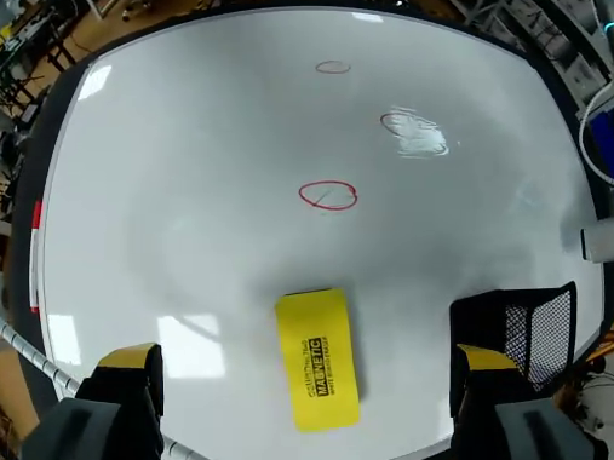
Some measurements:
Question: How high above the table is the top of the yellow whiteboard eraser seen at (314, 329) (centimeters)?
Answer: 2.6

